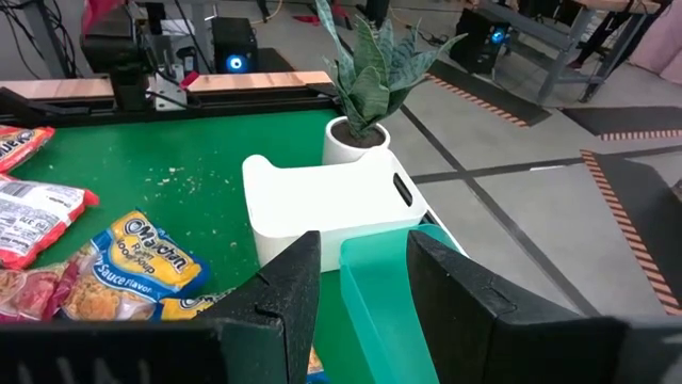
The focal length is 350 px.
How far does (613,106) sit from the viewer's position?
329.0cm

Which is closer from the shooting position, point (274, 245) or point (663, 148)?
point (274, 245)

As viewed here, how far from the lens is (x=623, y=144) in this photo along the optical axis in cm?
270.8

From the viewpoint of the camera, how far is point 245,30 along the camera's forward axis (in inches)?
89.55

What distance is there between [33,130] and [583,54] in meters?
4.162

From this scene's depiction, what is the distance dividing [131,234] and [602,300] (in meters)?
1.869

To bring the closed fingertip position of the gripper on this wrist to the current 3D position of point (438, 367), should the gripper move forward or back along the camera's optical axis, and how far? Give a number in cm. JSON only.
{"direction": "back", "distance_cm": 2.6}

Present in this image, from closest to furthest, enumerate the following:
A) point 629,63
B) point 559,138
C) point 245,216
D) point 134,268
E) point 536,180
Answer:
point 134,268 → point 245,216 → point 536,180 → point 559,138 → point 629,63

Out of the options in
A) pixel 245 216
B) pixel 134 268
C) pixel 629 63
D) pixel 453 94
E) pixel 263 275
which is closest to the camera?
pixel 263 275

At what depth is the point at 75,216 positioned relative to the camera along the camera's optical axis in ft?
1.346

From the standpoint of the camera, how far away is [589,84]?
3302mm

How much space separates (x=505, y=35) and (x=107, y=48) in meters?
3.780

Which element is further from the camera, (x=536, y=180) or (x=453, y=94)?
(x=453, y=94)

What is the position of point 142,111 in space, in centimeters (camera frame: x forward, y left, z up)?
(59.1, 33.4, 13.9)

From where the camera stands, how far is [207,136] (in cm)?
58.9

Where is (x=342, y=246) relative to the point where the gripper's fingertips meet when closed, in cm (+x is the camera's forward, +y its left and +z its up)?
(24.7, 0.6, -3.7)

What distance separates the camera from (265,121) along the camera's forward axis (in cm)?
64.8

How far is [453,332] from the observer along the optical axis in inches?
2.91

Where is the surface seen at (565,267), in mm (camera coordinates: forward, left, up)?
(1658, -1093, -357)

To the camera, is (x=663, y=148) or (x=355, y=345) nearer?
(x=355, y=345)

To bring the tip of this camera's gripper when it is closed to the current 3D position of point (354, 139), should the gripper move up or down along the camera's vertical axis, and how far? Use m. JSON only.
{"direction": "up", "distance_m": 0.096}

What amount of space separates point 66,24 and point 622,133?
3.834m

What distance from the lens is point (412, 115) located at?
2744 mm

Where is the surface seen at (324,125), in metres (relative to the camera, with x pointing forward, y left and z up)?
(0.663, 0.026, 0.128)

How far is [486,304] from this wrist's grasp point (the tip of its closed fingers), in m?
0.050

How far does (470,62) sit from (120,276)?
12.861 ft

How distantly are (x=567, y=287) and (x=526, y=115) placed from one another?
1836mm
